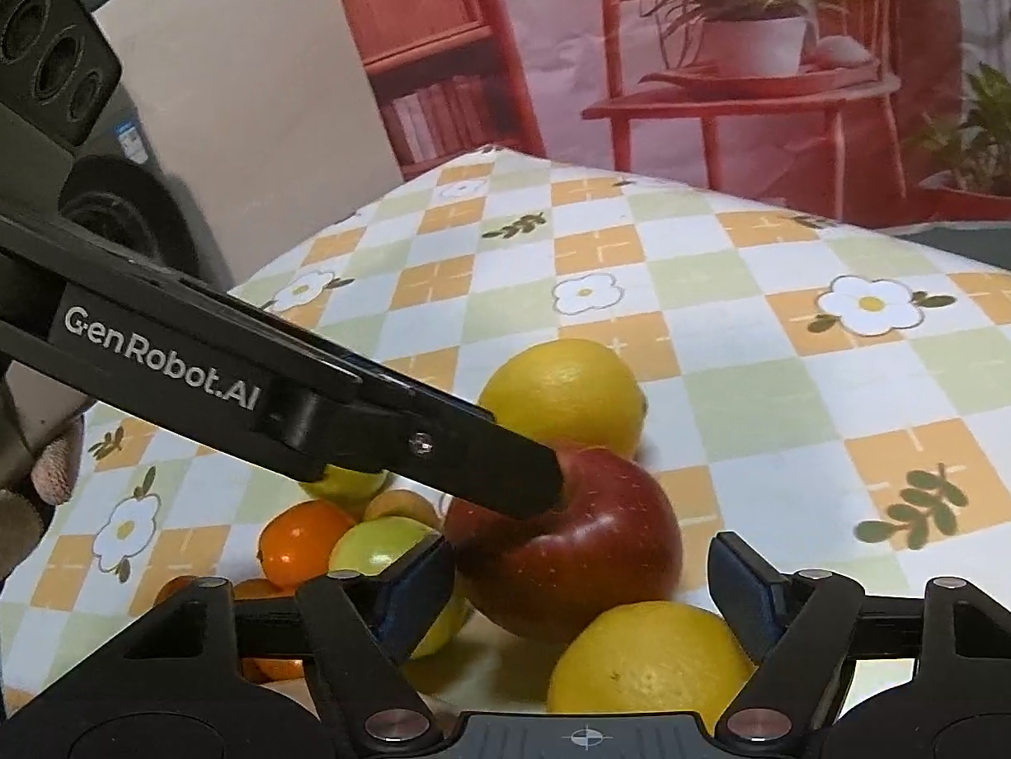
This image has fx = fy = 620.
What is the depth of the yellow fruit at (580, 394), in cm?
22.3
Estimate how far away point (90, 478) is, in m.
0.318
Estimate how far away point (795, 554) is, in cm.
19.4
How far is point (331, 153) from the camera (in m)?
1.074
